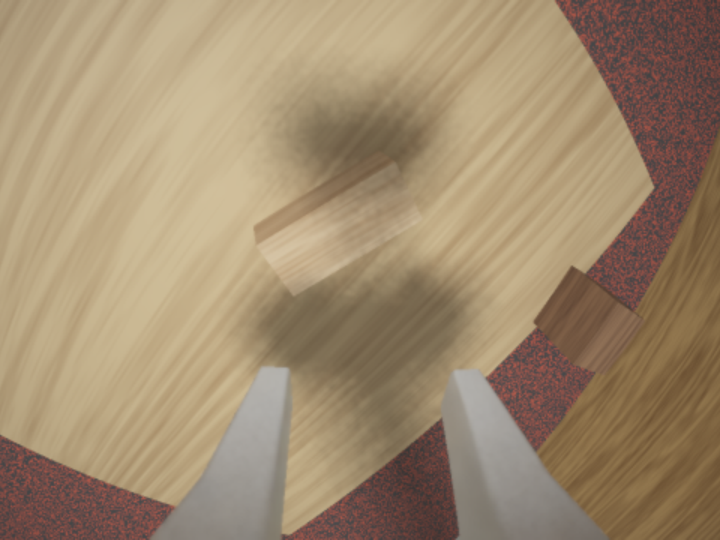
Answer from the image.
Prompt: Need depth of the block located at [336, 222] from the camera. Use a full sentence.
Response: Measured from the camera, the block located at [336, 222] is 16.2 centimeters away.

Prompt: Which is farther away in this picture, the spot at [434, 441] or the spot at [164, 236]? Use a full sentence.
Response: Between the spot at [434, 441] and the spot at [164, 236], the one lying at greater depth is the spot at [434, 441].

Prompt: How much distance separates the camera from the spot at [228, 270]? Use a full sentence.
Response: The spot at [228, 270] lies at roughly 18.0 centimeters from the camera.

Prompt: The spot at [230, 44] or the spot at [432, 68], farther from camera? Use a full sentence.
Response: Depth comparison of the spot at [230, 44] and the spot at [432, 68]: the farther is the spot at [432, 68].

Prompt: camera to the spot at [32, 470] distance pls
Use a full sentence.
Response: By my estimate, the spot at [32, 470] is 20.5 centimeters from the camera.

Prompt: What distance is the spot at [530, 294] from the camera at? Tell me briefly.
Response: The scene depth at the spot at [530, 294] is 23.9 centimeters.

